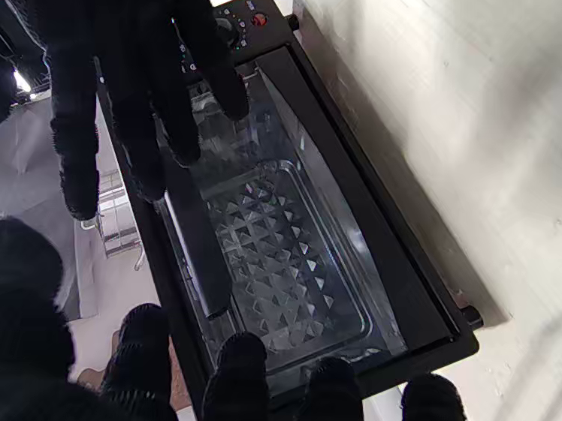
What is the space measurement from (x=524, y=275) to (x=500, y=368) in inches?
4.23

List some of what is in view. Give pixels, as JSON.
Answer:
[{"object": "faceted glass tray", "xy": [270, 261]}]

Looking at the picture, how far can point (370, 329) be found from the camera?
0.888 ft

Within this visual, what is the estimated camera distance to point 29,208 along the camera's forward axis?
0.763 meters

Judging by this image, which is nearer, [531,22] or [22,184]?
[531,22]

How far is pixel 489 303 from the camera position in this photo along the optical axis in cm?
29.6

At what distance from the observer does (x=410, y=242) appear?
285 millimetres

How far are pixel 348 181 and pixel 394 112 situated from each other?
67 millimetres

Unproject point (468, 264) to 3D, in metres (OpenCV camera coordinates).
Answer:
(0.131, 0.038, 0.303)

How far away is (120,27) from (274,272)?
0.587 ft

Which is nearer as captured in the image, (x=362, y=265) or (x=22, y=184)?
(x=362, y=265)

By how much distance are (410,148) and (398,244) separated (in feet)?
0.258

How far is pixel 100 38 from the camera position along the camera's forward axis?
0.190m

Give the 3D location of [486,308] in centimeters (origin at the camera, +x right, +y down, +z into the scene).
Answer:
(14.3, 6.8, 30.4)

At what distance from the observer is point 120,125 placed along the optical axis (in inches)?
8.14

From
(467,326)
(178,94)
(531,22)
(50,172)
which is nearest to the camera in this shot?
(531,22)

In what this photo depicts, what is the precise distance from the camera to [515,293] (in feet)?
0.861

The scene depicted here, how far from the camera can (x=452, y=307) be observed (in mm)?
268
